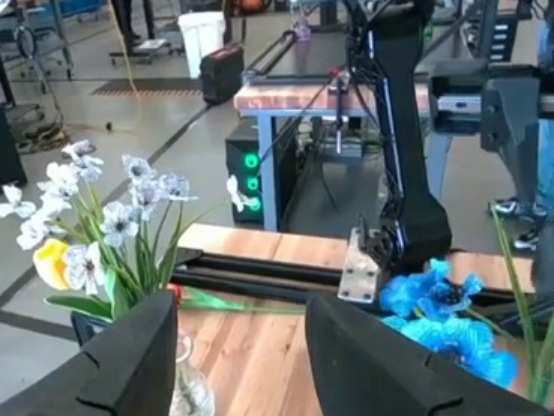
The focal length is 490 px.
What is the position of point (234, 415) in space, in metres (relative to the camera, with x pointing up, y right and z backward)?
(-0.252, -0.052, -0.579)

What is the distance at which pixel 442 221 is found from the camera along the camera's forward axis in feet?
2.135

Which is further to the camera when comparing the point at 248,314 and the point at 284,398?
the point at 248,314

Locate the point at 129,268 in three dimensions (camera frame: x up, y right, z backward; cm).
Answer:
(-5.1, -12.6, -40.1)

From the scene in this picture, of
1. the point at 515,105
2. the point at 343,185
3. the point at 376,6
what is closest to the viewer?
the point at 515,105

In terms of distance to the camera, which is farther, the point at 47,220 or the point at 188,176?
the point at 188,176

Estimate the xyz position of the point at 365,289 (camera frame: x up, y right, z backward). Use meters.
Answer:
(-0.121, 0.128, -0.742)

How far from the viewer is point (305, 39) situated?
242.5 centimetres

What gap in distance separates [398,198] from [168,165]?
9.472 feet

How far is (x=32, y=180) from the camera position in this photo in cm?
330.5

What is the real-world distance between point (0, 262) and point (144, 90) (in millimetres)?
3056

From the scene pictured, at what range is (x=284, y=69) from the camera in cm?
197.5

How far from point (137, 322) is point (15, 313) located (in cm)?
231.3

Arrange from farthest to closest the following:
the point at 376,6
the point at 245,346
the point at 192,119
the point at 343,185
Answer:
the point at 192,119 > the point at 343,185 > the point at 245,346 > the point at 376,6

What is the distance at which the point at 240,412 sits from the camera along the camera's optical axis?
1.915 ft

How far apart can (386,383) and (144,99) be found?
5035 mm

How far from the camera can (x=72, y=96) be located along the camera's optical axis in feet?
16.361

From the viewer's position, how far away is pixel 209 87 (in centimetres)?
446.8

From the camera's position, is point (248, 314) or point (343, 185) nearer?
point (248, 314)

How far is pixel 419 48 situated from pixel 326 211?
193.6 centimetres

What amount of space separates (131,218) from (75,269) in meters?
0.068

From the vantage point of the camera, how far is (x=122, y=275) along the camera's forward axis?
397 millimetres

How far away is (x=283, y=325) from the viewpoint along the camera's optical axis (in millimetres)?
717
